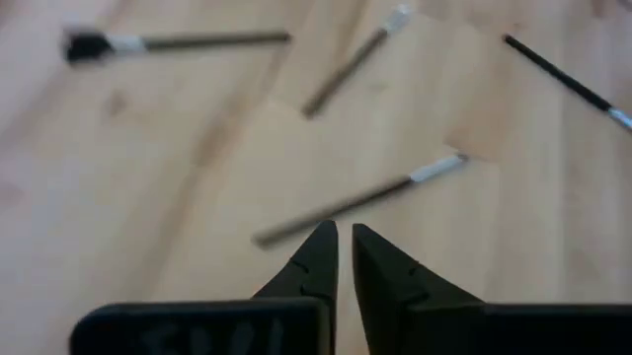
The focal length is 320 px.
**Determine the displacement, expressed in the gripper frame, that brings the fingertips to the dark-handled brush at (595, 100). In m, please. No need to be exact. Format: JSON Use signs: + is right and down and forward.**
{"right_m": 0.22, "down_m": -0.03, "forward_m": 0.18}

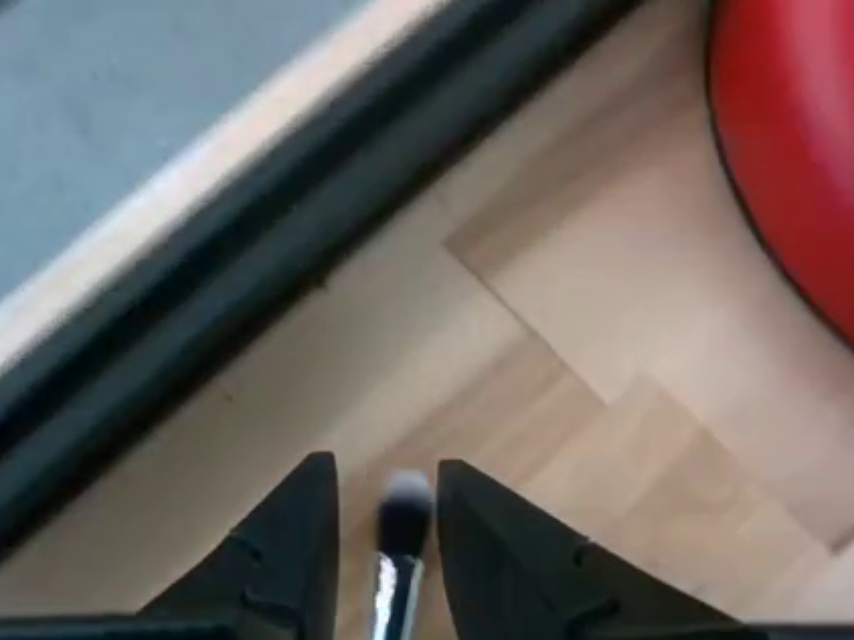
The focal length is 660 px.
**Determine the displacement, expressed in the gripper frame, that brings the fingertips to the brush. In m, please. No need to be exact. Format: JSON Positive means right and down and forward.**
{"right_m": 0.00, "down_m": 0.01, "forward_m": 0.01}

